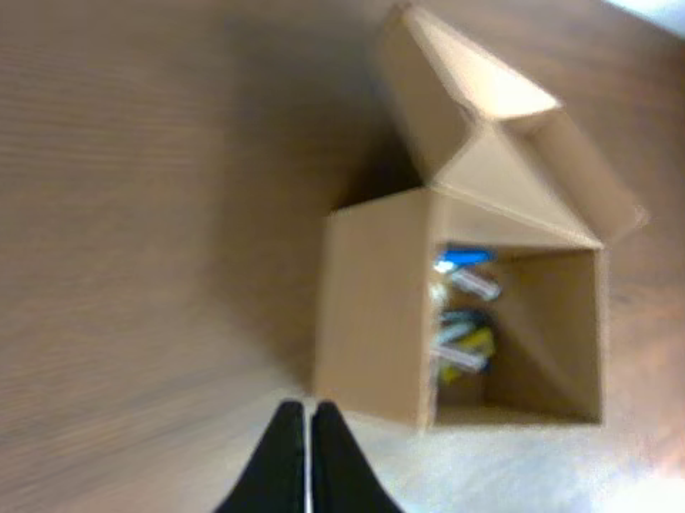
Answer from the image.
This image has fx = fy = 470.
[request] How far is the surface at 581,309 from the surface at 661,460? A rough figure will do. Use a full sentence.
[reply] The distance separating the surface at 581,309 and the surface at 661,460 is roughly 42cm.
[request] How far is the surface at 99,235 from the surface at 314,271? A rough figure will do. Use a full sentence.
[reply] The distance separating the surface at 99,235 and the surface at 314,271 is roughly 14cm.
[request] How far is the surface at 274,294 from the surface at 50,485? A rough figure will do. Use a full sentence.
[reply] The distance separating the surface at 274,294 and the surface at 50,485 is roughly 16cm.
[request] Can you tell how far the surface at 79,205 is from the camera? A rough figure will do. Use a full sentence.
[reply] From the viewpoint of this photo, the surface at 79,205 is 24cm away.
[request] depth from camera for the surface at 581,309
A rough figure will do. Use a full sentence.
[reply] The surface at 581,309 is at a depth of 36cm.
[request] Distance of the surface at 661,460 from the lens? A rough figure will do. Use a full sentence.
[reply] The distance between the camera and the surface at 661,460 comes out to 62cm.
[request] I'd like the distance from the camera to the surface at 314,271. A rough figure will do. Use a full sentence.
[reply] The surface at 314,271 sits 32cm from the camera.
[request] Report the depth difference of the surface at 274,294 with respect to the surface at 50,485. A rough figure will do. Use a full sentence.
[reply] The front-to-back separation from the surface at 50,485 back to the surface at 274,294 is 8cm.
